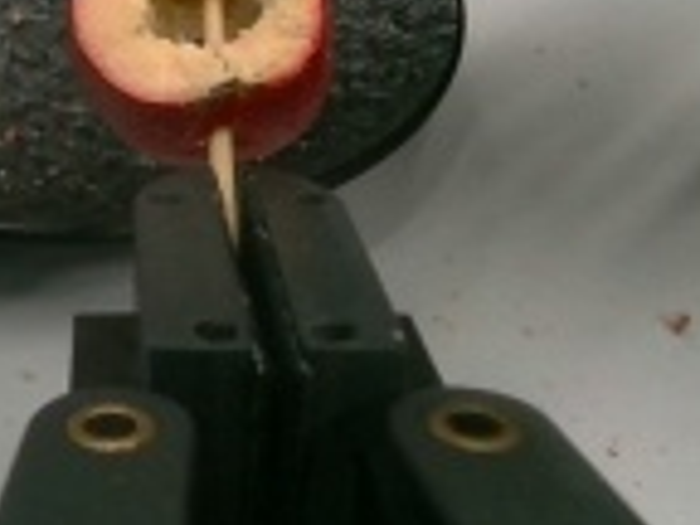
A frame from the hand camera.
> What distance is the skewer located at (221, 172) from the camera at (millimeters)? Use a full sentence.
The skewer located at (221, 172) has a depth from the camera of 118 mm.
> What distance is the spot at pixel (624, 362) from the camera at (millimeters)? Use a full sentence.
The spot at pixel (624, 362) has a depth from the camera of 223 mm.
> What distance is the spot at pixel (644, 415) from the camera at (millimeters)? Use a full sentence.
The spot at pixel (644, 415) has a depth from the camera of 214 mm.
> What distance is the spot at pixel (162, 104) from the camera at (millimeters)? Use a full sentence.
The spot at pixel (162, 104) has a depth from the camera of 119 mm.
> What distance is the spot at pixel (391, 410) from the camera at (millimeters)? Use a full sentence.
The spot at pixel (391, 410) has a depth from the camera of 76 mm.
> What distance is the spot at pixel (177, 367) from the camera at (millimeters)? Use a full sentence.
The spot at pixel (177, 367) has a depth from the camera of 79 mm.
